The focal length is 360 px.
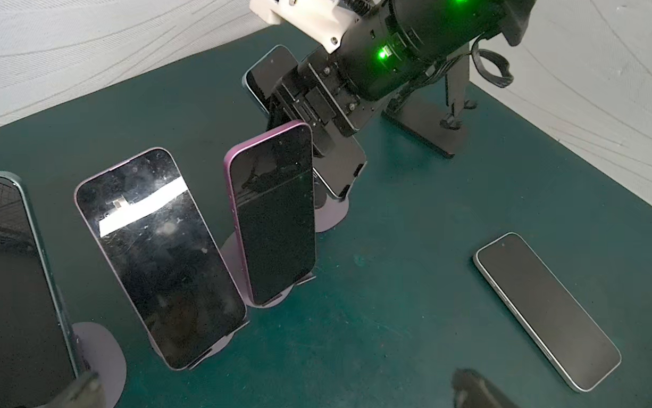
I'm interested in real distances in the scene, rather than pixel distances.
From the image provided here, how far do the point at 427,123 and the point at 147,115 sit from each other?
1.276 feet

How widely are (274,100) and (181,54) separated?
0.333 m

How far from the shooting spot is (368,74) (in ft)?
0.863

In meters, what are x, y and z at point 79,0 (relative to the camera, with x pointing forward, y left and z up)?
(0.372, 0.286, 0.221)

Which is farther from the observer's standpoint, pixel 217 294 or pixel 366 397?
pixel 366 397

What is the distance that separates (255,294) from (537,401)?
0.278 m

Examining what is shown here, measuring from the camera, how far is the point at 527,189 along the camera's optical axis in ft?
1.695

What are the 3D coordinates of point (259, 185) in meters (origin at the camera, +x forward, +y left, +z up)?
(0.246, 0.048, 0.012)

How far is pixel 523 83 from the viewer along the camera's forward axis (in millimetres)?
635

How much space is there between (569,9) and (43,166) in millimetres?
718

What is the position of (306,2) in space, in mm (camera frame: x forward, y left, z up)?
(267, 16, 143)

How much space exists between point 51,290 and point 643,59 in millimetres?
701

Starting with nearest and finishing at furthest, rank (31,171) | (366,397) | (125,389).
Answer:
(125,389) < (366,397) < (31,171)

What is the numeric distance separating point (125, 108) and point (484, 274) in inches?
18.59

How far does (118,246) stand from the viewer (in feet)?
0.755

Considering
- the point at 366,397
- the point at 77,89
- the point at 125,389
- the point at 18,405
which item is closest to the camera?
the point at 18,405

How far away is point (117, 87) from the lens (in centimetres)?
45.4

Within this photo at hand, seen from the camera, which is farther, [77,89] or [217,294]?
[77,89]

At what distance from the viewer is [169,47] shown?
1.651 ft

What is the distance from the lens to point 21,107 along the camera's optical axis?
39.7 centimetres

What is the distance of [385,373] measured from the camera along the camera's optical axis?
0.345 m

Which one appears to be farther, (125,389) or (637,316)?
(637,316)

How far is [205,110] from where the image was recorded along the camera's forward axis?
467mm
